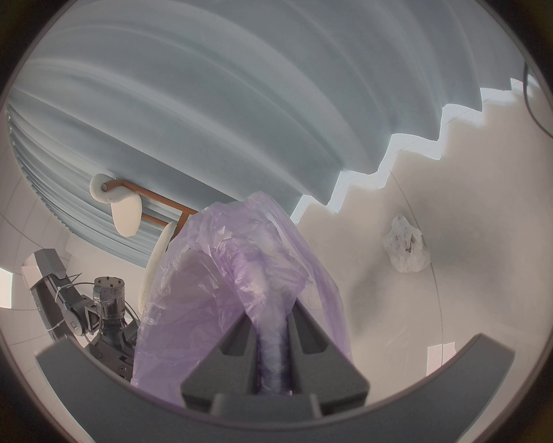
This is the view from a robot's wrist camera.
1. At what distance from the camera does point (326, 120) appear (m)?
0.273m
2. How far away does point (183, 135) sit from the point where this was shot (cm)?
34.3cm
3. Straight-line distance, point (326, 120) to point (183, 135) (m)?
0.379m
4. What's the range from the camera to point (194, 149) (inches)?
14.7in
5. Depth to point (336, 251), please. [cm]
40.9cm
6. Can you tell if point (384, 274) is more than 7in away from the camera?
yes
